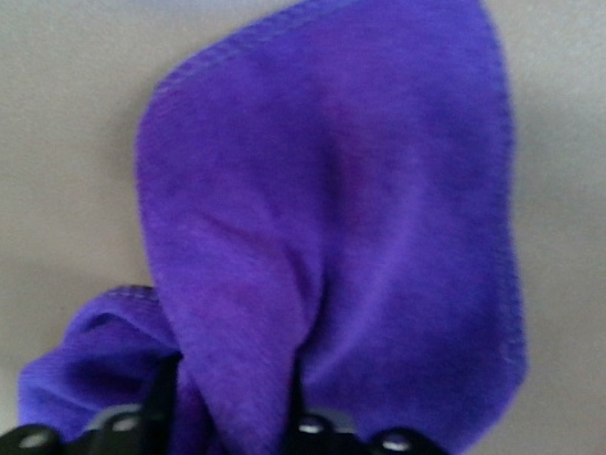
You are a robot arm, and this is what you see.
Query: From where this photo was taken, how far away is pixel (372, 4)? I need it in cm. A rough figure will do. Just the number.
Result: 11
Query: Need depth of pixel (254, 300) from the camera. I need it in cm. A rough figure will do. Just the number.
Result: 13
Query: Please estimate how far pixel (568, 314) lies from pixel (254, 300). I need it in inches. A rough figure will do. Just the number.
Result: 4
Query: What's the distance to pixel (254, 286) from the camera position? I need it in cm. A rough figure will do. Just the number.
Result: 13
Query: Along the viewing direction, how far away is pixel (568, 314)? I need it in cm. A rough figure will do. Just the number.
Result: 16
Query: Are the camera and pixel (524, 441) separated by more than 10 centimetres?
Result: yes
